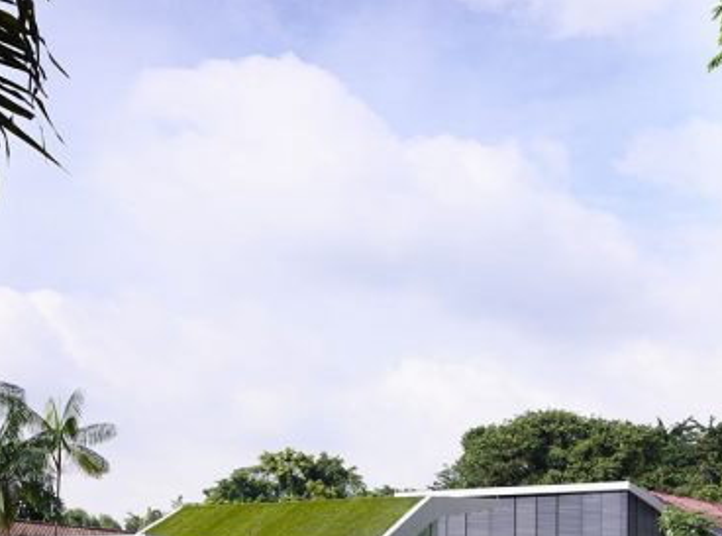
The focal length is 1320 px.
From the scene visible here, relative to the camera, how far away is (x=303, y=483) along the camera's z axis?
63.6 meters

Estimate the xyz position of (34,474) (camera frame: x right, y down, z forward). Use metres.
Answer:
(-10.80, 6.81, 44.16)

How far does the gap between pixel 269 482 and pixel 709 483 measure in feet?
74.1

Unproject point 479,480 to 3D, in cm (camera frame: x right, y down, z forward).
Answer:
(647, 1150, 7163)

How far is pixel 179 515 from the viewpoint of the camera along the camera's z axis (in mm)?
37119

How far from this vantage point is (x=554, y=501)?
141 ft

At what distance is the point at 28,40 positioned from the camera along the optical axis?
438 cm

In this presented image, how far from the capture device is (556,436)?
69937 millimetres

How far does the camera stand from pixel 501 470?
7064 cm

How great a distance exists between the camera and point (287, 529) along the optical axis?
32747 mm

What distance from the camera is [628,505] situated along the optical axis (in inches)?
1641

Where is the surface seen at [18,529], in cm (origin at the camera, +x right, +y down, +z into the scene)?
(-1277, 973, 4986)

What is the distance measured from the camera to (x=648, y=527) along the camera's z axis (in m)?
43.4
